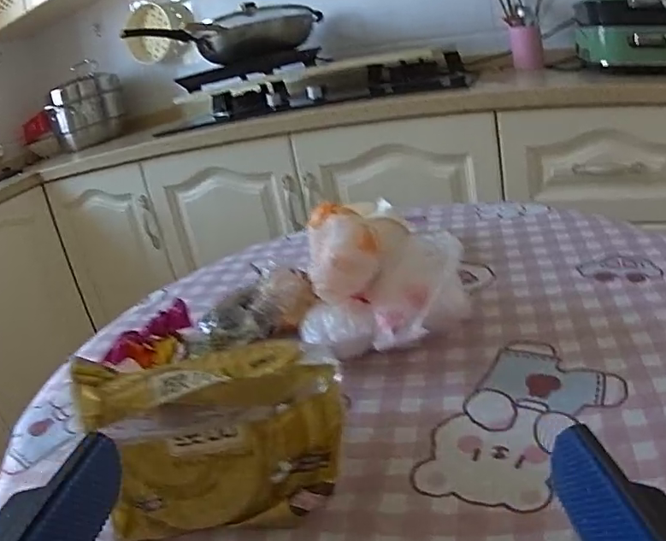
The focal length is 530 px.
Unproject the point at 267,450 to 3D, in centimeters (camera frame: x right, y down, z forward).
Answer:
(-2.8, 7.6, 21.4)

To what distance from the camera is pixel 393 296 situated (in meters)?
0.324

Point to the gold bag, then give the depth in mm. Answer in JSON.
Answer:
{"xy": [217, 441], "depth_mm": 212}

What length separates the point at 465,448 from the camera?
0.798 feet

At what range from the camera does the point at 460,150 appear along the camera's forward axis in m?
0.927

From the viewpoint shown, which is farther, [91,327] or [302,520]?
[91,327]

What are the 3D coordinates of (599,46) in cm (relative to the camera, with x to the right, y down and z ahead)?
(53.3, -45.3, 89.2)

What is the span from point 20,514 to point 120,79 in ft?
6.483

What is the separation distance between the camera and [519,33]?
114.4cm

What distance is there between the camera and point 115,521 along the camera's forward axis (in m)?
0.217

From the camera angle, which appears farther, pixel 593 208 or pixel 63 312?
pixel 63 312

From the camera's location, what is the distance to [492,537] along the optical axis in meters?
0.190

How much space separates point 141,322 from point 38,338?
110.7cm

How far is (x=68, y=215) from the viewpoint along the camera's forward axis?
53.32 inches

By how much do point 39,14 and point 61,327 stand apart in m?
1.122

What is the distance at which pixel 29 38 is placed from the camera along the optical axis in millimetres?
1780

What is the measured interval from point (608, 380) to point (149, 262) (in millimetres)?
1239

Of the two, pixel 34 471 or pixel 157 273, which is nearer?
pixel 34 471
